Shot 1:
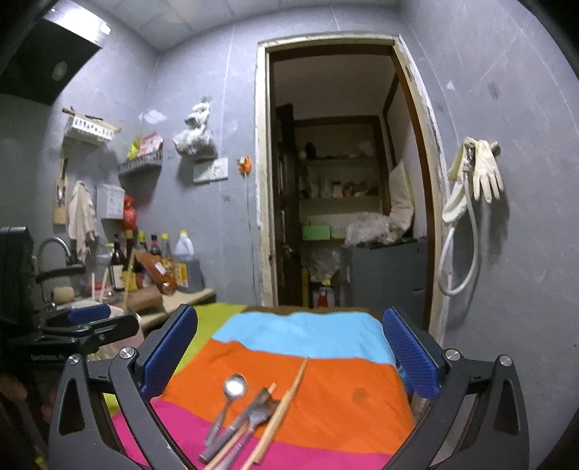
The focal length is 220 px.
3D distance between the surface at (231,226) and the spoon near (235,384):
67.4 centimetres.
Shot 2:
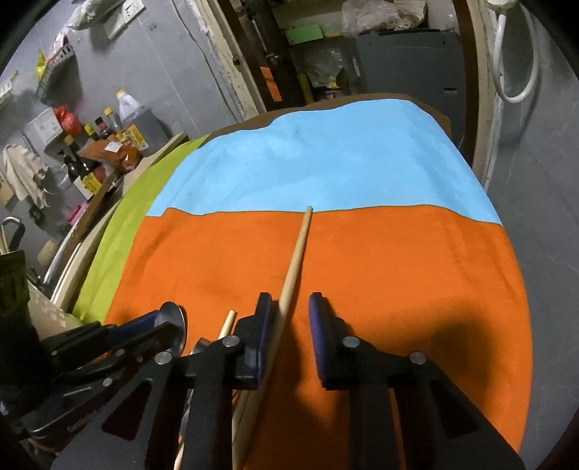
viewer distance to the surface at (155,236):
20.1 centimetres.
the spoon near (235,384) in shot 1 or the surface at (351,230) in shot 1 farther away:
The surface at (351,230) in shot 1.
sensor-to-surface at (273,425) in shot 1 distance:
19.7 centimetres.
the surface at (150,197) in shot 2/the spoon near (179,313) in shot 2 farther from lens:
The surface at (150,197) in shot 2.
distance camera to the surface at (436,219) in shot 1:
74.5 centimetres.
